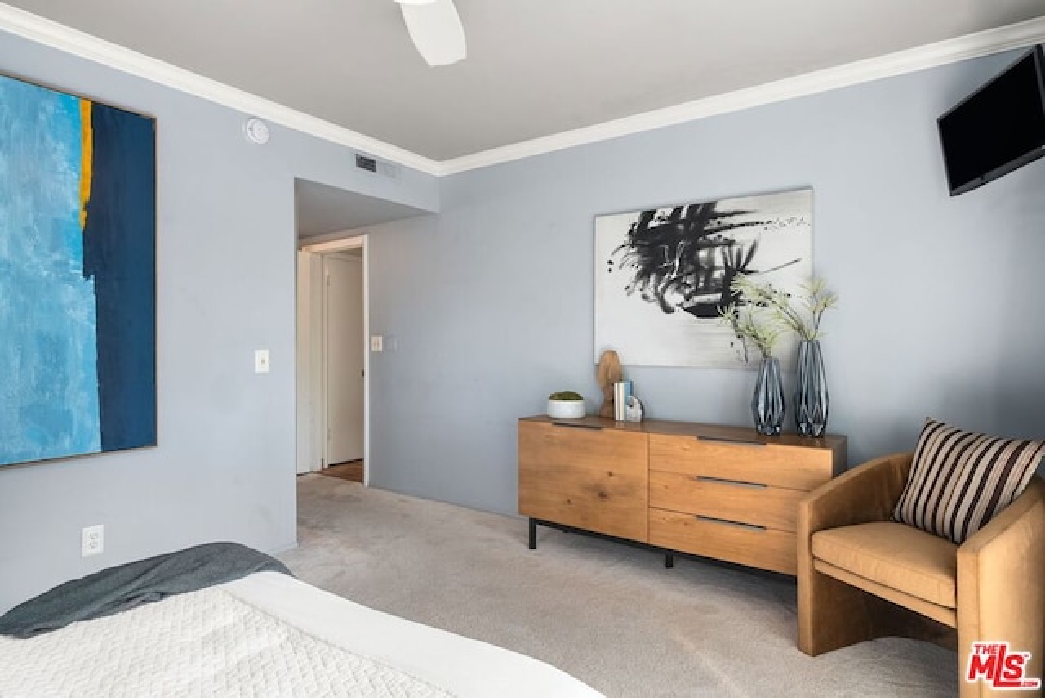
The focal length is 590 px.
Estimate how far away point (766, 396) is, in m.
2.805
